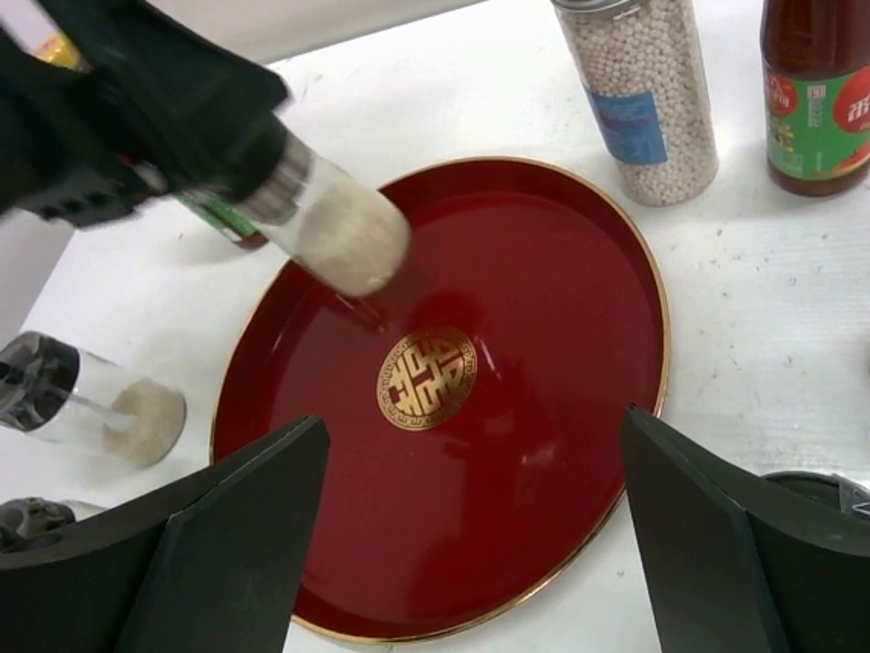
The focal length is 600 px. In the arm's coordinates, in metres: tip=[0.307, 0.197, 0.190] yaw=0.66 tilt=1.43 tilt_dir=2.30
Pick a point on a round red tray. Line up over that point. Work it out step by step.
Round red tray: at (470, 389)
Going straight down, the gripper lands at: (634, 556)
Error right in the image ≈ -0.083 m
Error up in the image ≈ 0.102 m
Image right, in the arm's axes = (cos(yaw), sin(yaw)) = (cos(0.66), sin(0.66)) = (0.790, 0.613)
Image up, in the arm's axes = (-sin(yaw), cos(yaw)) = (-0.613, 0.790)
Move = error right · image right + error up · image up = -0.083 · (0.790, 0.613) + 0.102 · (-0.613, 0.790) = (-0.128, 0.030) m
Target = tip + move = (0.307, 0.197) + (-0.128, 0.030) = (0.179, 0.227) m
Distance to move = √((-0.128)² + 0.030²) = 0.131 m
Lined up before moving (within 0.02 m)? 0.131 ≥ 0.02, so no
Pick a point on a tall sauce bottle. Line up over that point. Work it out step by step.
Tall sauce bottle: at (827, 25)
Going straight down, the gripper lands at: (634, 556)
Error right in the image ≈ 0.127 m
Error up in the image ≈ 0.171 m
Image right, in the arm's axes = (cos(yaw), sin(yaw)) = (cos(0.66), sin(0.66)) = (0.790, 0.613)
Image up, in the arm's axes = (-sin(yaw), cos(yaw)) = (-0.613, 0.790)
Move = error right · image right + error up · image up = 0.127 · (0.790, 0.613) + 0.171 · (-0.613, 0.790) = (-0.004, 0.213) m
Target = tip + move = (0.307, 0.197) + (-0.004, 0.213) = (0.303, 0.410) m
Distance to move = √((-0.004)² + 0.213²) = 0.213 m
Lined up before moving (within 0.02 m)? 0.213 ≥ 0.02, so no
